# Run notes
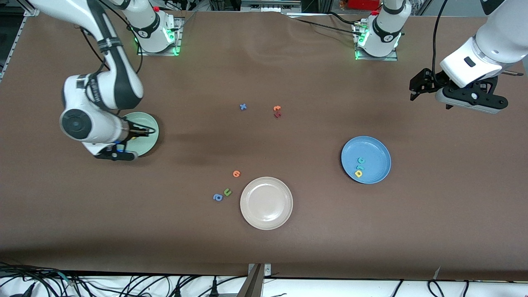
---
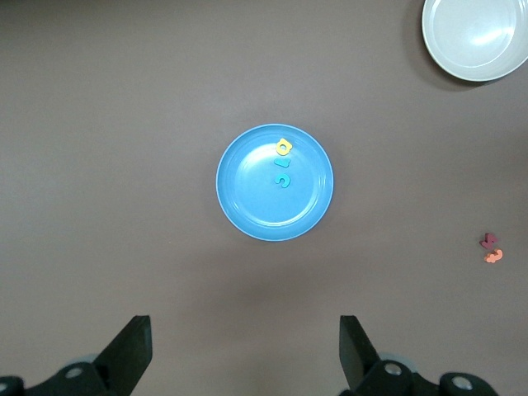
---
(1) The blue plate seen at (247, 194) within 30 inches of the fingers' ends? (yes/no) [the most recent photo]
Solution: yes
